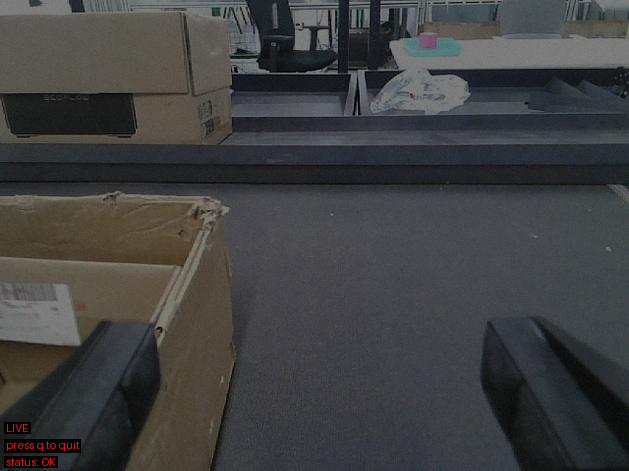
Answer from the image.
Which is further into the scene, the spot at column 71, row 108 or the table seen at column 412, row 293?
the spot at column 71, row 108
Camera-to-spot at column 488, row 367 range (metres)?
0.100 meters
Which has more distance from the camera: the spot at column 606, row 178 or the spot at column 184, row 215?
the spot at column 606, row 178
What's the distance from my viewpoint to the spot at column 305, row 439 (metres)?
0.436 meters
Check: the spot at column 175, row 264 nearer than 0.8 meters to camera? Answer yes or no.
yes
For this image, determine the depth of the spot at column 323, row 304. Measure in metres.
0.597 meters
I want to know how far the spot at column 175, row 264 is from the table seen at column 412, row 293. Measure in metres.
0.306 meters
